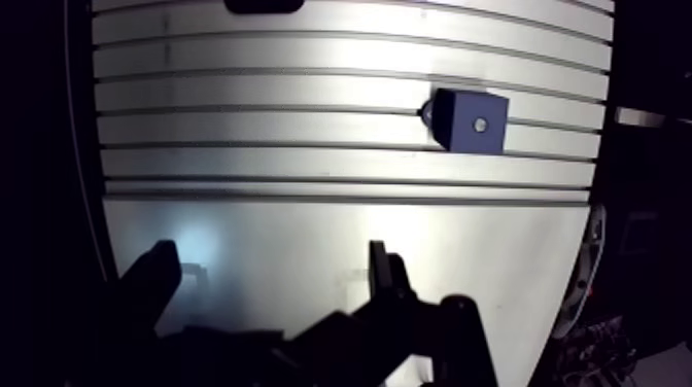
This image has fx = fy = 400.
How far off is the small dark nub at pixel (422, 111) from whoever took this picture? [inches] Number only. 20.4
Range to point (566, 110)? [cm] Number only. 52.9
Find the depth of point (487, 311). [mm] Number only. 642
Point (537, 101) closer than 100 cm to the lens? Yes.
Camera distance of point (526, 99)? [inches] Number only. 20.5
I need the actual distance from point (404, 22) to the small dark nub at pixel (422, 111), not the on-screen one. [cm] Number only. 12.5
